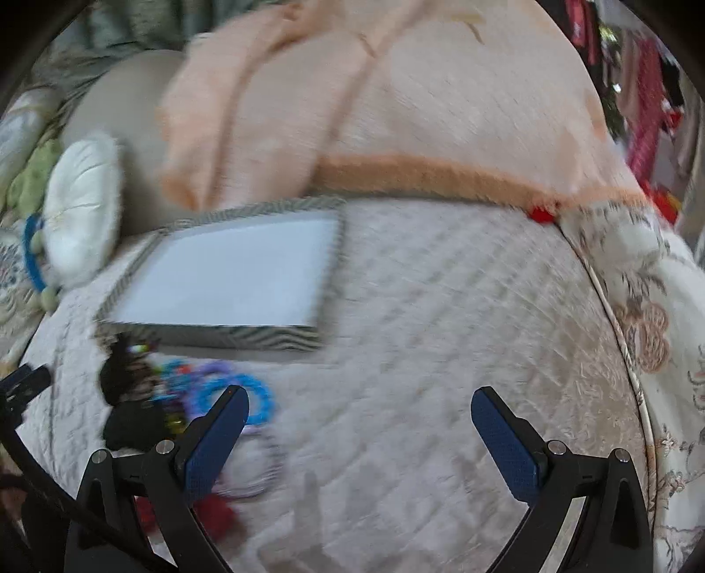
Input: Tell me the distance from the viewpoint to the surface at column 445, row 227.
Output: 34.2cm
Input: Which of the surface at column 495, row 254 and the surface at column 294, row 433 is the camera farther from?
Output: the surface at column 495, row 254
Input: Which is farther away in this picture, the surface at column 425, row 498 or the surface at column 363, row 109?
Output: the surface at column 363, row 109
Input: Tell me which of the surface at column 312, row 515 and the surface at column 220, row 109 is more distant from the lens.
Output: the surface at column 220, row 109
Input: How far apart, point to point, are the surface at column 425, row 498 and the surface at column 312, row 515?
Output: 7.7cm
